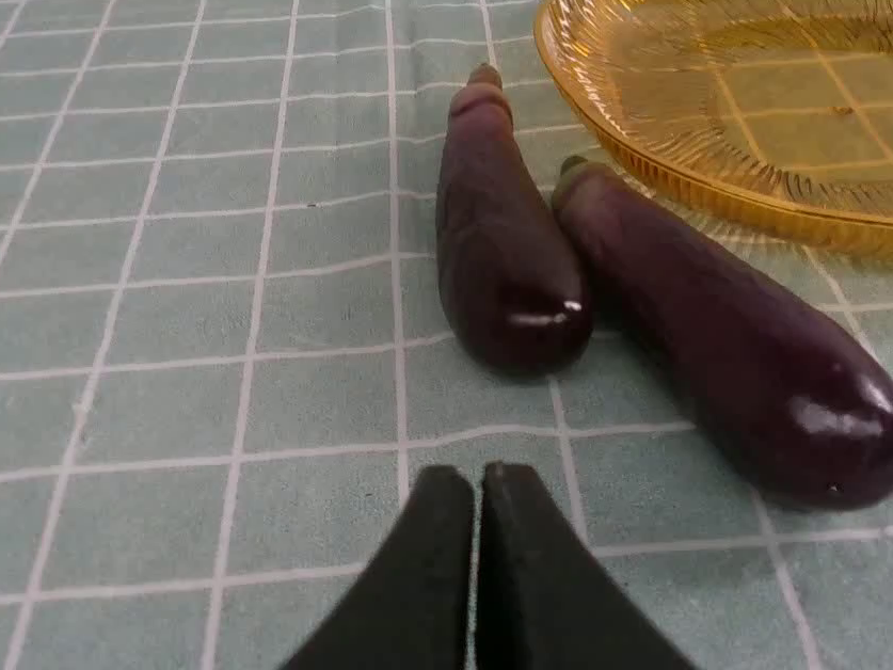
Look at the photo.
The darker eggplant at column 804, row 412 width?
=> 3.7 centimetres
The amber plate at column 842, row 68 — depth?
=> 40.7 centimetres
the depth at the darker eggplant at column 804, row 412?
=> 22.7 centimetres
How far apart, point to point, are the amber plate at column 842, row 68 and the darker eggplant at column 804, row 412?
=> 23.2 centimetres
